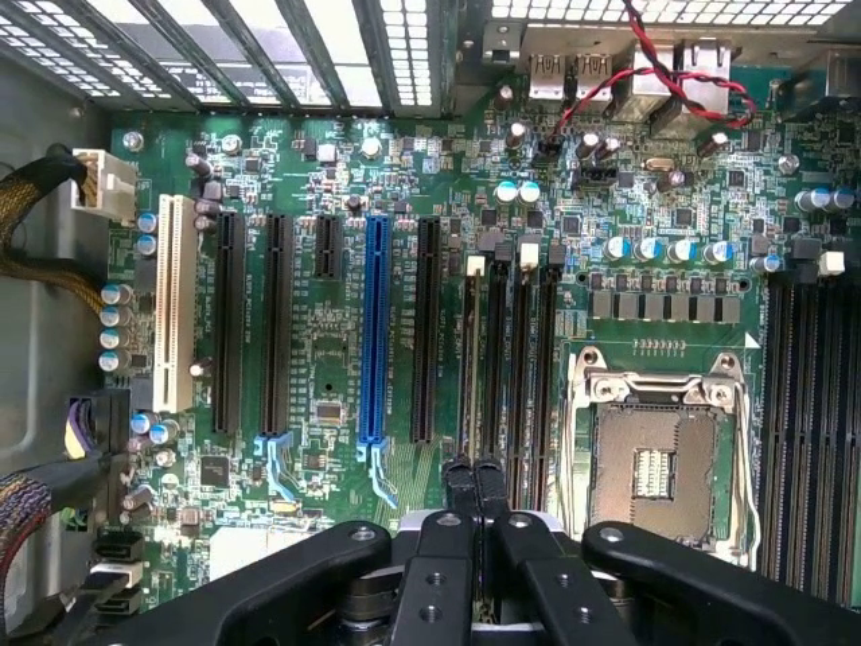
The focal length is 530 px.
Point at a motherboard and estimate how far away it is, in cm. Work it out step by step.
Position in the image: (357, 303)
Edge pixels: (102, 357), (768, 314)
Apparent size = √((768 - 102)² + (357 - 314)²) = 667 px
Physical size ≈ 27.3 cm
Depth = focal length × physical size / apparent size = 530 × 27.3 / 667 = 21.7 cm
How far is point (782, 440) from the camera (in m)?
0.214
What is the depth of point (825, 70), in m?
0.191
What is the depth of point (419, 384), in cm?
21.1
